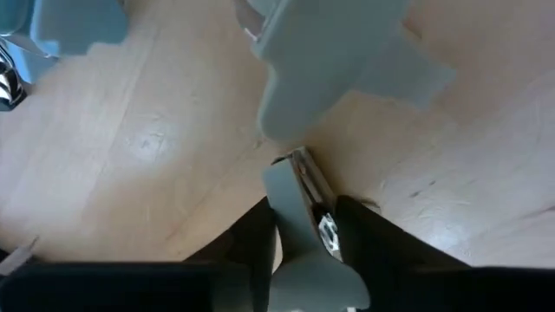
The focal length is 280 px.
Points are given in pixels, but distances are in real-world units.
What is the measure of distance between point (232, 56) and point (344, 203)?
6.2 cm

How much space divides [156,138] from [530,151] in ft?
0.45

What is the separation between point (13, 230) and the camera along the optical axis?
182mm

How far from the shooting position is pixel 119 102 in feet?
0.36

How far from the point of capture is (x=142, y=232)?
0.16 m

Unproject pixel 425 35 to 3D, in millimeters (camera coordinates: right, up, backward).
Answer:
(41, 35, -78)

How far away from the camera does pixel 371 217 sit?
8.4 cm

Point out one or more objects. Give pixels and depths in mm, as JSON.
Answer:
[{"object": "metal strip", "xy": [299, 204], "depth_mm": 90}, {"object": "stapler remover", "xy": [334, 52], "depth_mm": 65}]

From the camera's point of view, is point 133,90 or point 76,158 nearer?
point 133,90

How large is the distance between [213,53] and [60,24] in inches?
1.57

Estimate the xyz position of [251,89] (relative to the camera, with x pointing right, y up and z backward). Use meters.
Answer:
(-0.010, 0.024, -0.097)

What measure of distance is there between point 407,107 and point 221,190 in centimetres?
8.3

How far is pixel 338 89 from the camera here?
0.241 feet

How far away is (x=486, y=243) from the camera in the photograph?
120 millimetres

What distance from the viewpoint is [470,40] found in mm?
77

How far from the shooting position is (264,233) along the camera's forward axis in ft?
0.24

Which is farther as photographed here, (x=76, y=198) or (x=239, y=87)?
(x=76, y=198)

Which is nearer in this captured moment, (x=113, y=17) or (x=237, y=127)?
(x=113, y=17)
